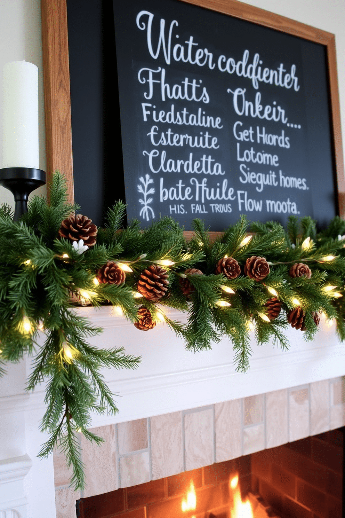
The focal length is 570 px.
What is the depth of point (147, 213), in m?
1.283
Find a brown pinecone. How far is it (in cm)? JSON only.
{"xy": [78, 229], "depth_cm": 101.3}
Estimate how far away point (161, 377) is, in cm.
124.3
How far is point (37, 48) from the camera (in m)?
1.223
